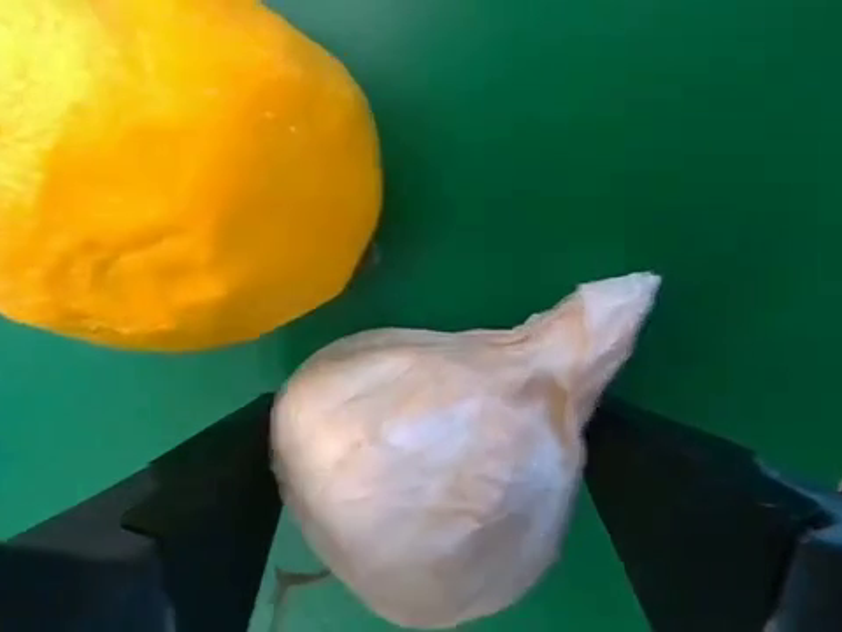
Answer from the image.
Suppose the yellow lemon gets towed away from the garlic bulb. Which side of the yellow lemon is at the front, right or left?
A) left
B) right

A

From the viewpoint of someone looking back toward the camera, is the yellow lemon on their right or left?
A) left
B) right

B

